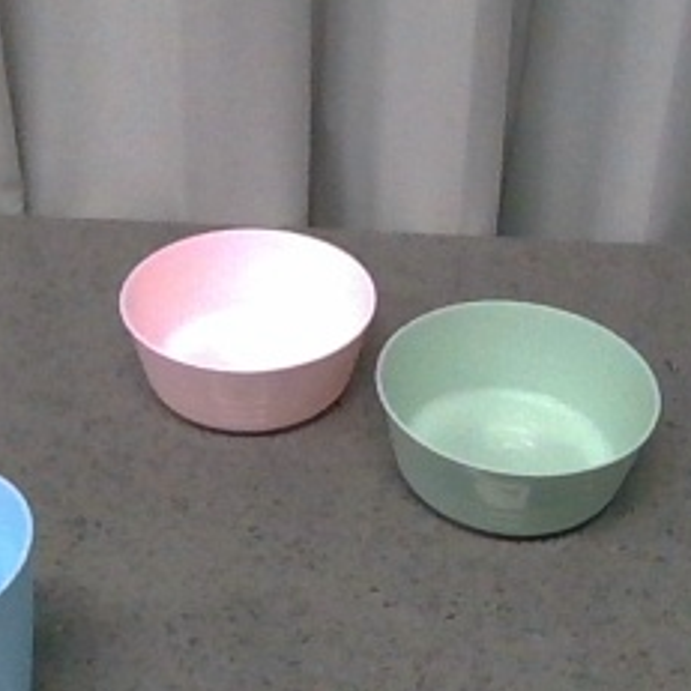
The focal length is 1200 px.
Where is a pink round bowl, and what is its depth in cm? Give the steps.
Pixel: (246, 321)
Edges: (130, 330), (363, 330)
Size in pixels = 363 − 130 = 233 px
Real size ≈ 11.2 cm
Depth = focal length × real size ÷ size in pixels = 1200 × 11.2 ÷ 233 = 57.7 cm
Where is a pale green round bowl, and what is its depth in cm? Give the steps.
Pixel: (524, 408)
Edges: (390, 420), (656, 420)
Size in pixels = 656 − 390 = 266 px
Real size ≈ 11.4 cm
Depth = focal length × real size ÷ size in pixels = 1200 × 11.4 ÷ 266 = 51.4 cm
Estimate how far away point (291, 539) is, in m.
0.488
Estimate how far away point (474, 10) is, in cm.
63.7
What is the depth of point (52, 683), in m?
0.426
